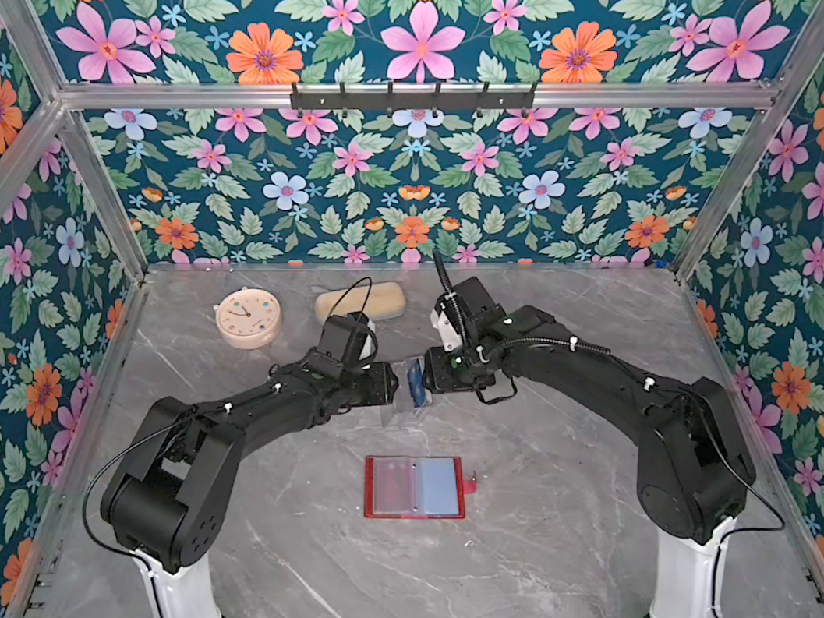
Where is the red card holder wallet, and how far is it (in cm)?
(397, 488), 91.6 cm
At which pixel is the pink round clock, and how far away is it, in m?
(248, 318), 1.114 m
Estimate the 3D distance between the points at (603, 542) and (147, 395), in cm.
80.3
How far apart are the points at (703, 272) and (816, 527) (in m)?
0.523
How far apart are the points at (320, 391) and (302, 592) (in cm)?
34.1
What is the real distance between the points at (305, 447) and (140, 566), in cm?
44.3
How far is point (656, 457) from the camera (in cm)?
51.2
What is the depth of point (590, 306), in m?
1.165
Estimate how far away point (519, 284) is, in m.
1.209
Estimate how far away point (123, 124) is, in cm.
101.0
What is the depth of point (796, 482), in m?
0.961
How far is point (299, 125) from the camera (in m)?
1.010
